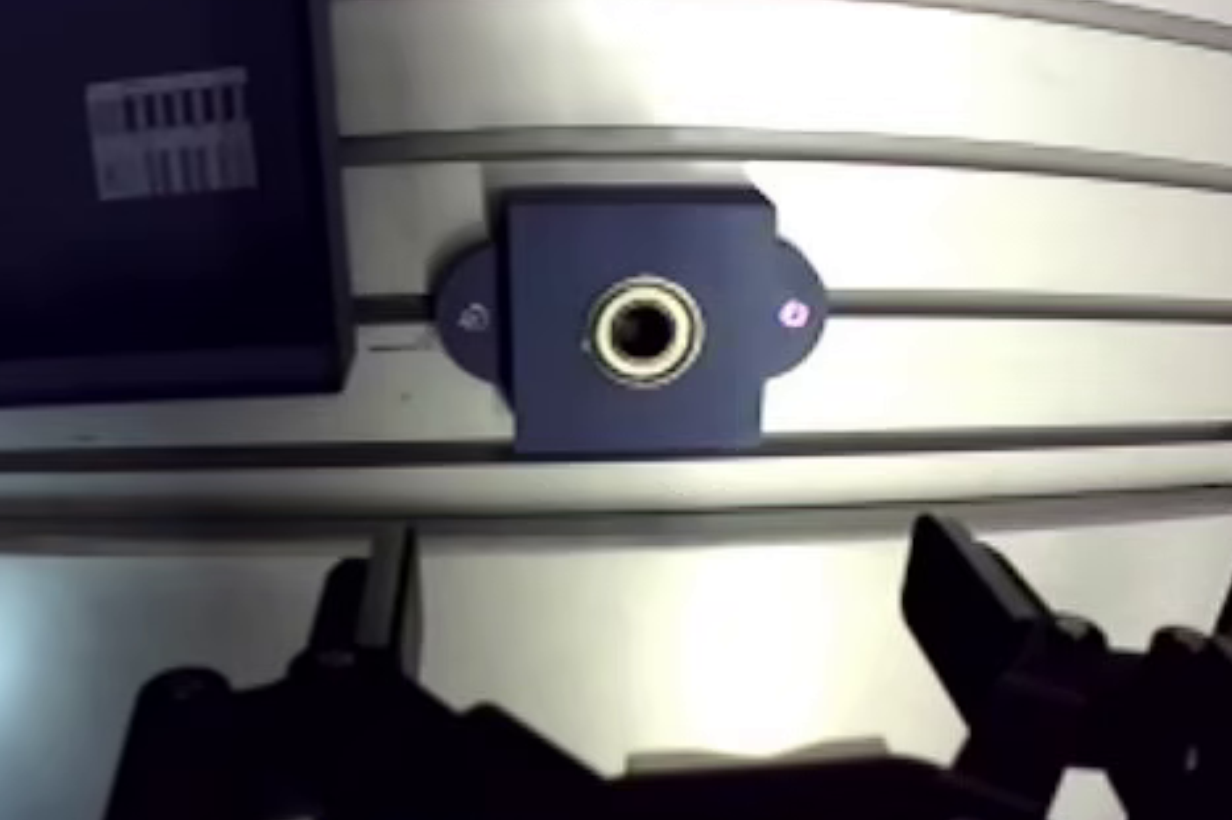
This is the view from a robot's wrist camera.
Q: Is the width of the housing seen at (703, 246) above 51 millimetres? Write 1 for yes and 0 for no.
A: 1
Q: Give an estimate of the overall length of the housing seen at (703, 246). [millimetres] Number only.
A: 118
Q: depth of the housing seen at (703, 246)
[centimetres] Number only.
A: 27.2
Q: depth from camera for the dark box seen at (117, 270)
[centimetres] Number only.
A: 29.5
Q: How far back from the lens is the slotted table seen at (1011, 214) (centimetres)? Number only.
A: 28.9
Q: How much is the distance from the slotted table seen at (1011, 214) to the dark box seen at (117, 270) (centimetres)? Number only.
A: 28.3
